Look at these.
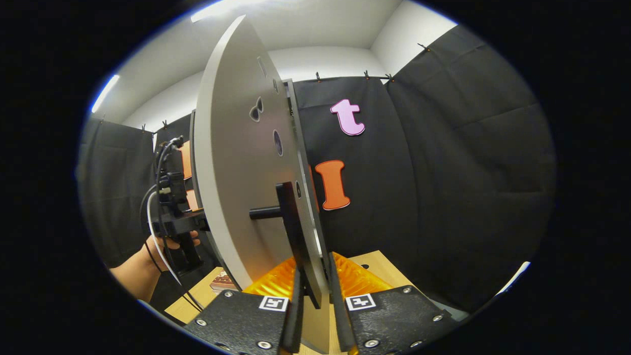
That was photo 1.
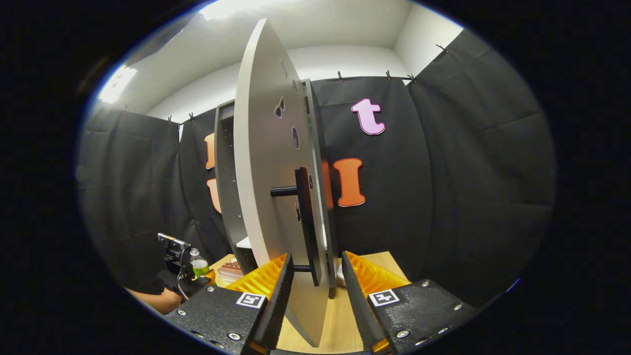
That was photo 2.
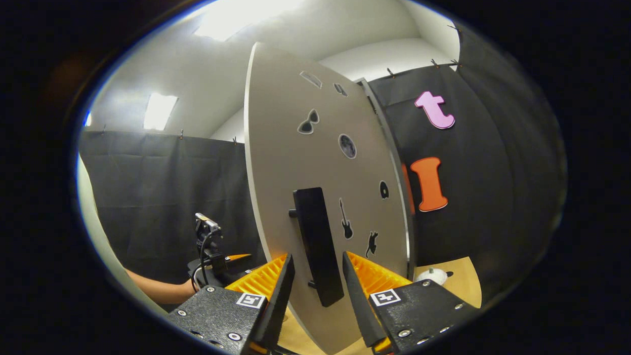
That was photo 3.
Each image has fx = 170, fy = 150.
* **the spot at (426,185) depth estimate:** 53.1 cm.
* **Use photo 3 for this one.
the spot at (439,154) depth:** 50.7 cm.
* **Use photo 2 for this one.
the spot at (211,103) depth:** 103.1 cm.
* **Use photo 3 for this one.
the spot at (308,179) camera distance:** 16.7 cm.
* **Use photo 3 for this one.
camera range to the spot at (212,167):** 122.0 cm.
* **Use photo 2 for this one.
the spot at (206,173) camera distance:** 83.9 cm.
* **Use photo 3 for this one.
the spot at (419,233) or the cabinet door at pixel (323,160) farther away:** The spot at (419,233).
